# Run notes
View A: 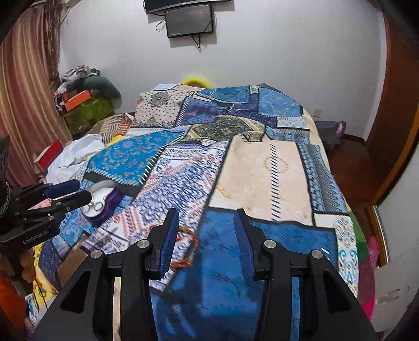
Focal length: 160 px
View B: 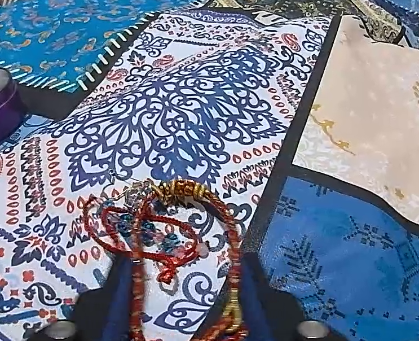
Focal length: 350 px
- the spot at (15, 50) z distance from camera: 287 millimetres
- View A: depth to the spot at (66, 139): 1343 millimetres
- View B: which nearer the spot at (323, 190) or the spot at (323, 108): the spot at (323, 190)
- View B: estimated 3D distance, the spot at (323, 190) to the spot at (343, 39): 154 millimetres
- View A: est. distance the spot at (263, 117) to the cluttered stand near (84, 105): 1590 millimetres
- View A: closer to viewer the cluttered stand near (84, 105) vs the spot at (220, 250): the spot at (220, 250)
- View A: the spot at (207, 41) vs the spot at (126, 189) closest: the spot at (126, 189)
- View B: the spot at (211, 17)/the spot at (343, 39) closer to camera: the spot at (343, 39)
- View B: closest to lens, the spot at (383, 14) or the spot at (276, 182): the spot at (276, 182)
